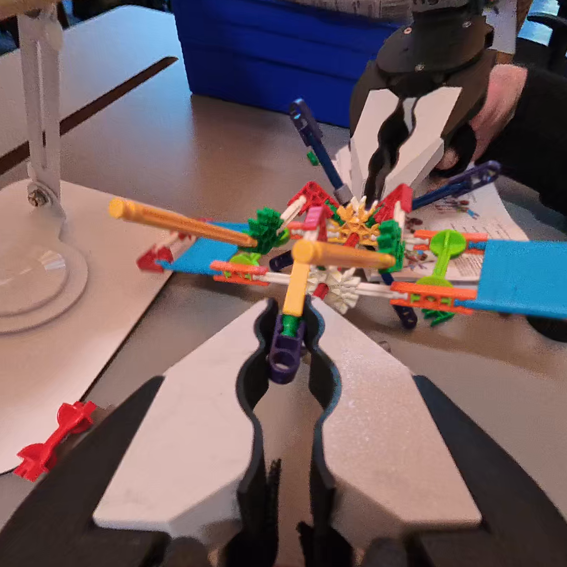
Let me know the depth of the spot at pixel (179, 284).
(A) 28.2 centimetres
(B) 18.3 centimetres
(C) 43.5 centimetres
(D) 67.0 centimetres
(A) 28.2 centimetres
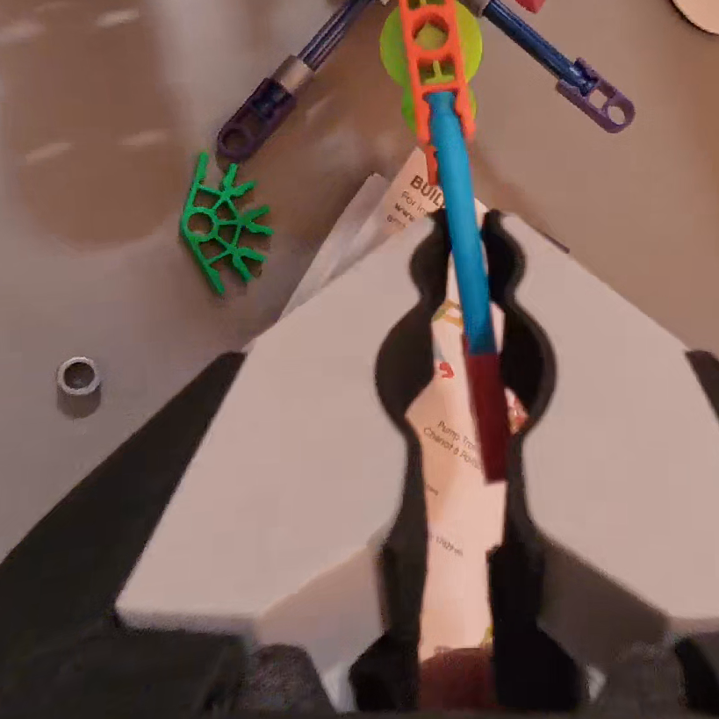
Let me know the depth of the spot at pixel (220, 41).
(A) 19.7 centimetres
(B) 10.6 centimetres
(A) 19.7 centimetres
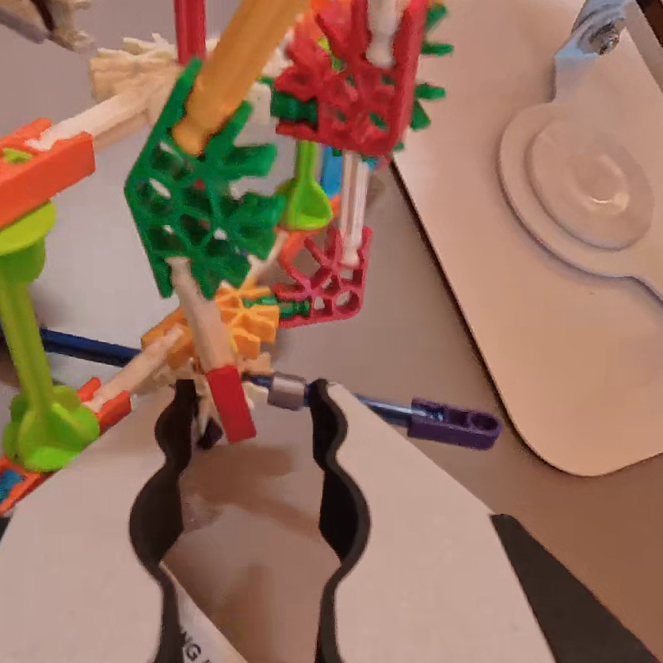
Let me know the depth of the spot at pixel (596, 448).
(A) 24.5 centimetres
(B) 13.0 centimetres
(A) 24.5 centimetres
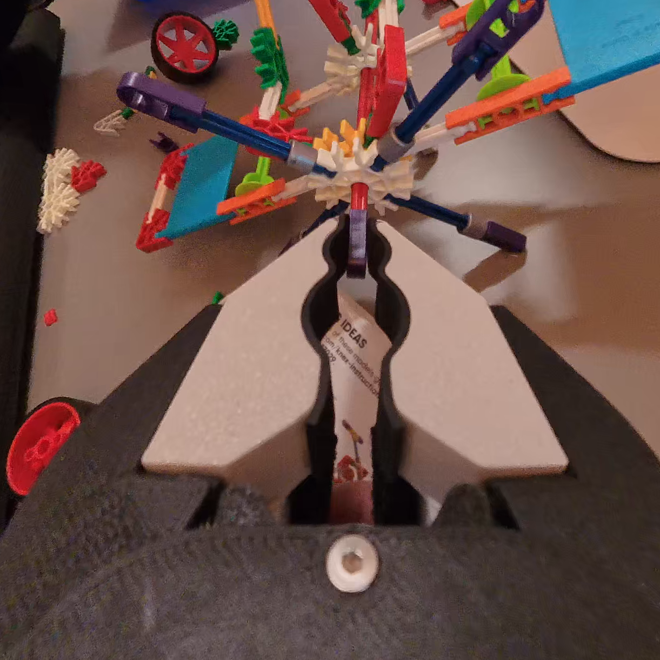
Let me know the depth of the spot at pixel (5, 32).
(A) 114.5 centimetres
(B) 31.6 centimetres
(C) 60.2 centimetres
(B) 31.6 centimetres
